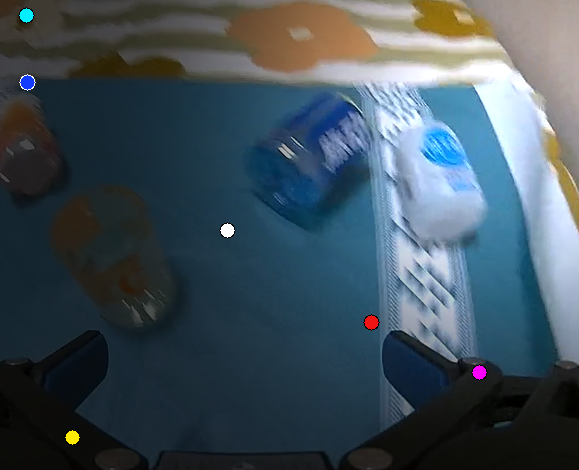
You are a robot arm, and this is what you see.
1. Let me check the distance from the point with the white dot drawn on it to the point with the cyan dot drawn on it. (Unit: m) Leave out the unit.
0.991
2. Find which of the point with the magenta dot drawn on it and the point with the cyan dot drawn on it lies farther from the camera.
point with the cyan dot drawn on it
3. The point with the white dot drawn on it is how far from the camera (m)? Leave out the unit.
0.321
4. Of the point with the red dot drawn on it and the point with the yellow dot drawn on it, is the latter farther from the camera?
No.
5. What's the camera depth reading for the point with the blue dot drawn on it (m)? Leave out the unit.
0.414
